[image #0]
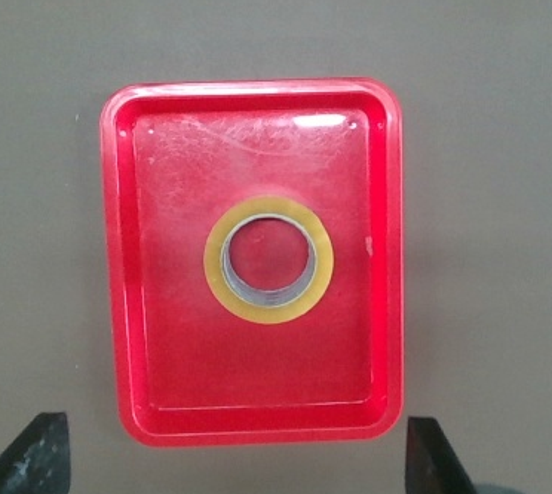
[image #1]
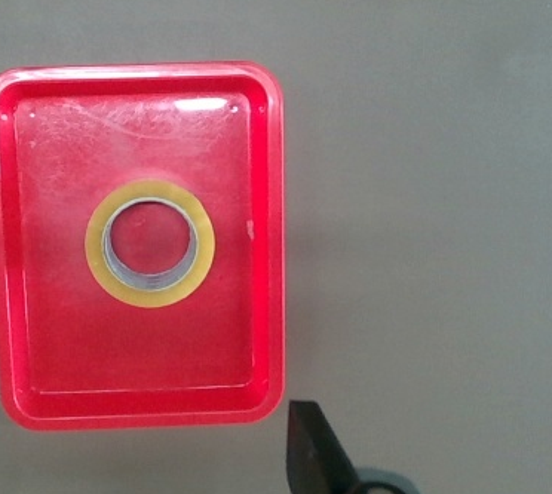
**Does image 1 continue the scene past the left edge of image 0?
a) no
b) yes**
a)

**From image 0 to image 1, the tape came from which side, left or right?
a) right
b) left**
a)

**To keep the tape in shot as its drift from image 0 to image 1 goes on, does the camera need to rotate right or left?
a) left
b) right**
a)

